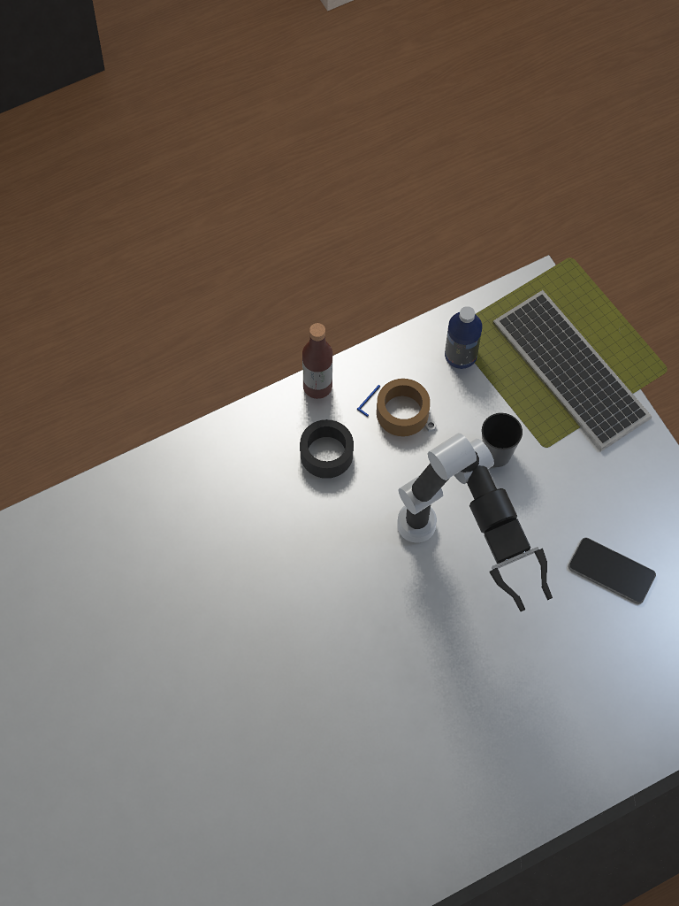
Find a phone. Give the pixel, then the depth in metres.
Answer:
(612, 571), 3.335 metres

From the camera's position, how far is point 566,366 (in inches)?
138.30

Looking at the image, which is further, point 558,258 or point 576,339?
point 558,258

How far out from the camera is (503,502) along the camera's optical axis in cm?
301.4

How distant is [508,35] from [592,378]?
180.4 centimetres

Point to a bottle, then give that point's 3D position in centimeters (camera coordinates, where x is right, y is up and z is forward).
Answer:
(463, 338), at (24.6, 22.7, 341.8)

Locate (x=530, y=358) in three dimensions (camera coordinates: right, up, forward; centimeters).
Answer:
(39.1, 19.2, 352.3)

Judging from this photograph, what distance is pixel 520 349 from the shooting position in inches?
139.08

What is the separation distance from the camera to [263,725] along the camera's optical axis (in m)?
3.205

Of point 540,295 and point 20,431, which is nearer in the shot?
point 540,295

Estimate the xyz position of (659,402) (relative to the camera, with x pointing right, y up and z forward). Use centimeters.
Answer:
(82.9, 13.2, 447.3)

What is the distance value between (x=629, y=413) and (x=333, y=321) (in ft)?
4.190

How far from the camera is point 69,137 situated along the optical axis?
4806mm

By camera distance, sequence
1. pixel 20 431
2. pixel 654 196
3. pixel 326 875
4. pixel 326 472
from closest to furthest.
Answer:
pixel 326 875 → pixel 326 472 → pixel 20 431 → pixel 654 196

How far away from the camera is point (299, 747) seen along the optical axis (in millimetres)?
3188

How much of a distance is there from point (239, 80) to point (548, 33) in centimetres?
90.5

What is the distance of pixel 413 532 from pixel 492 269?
4.851ft

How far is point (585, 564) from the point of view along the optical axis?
3.340 meters

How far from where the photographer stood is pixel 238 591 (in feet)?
10.884
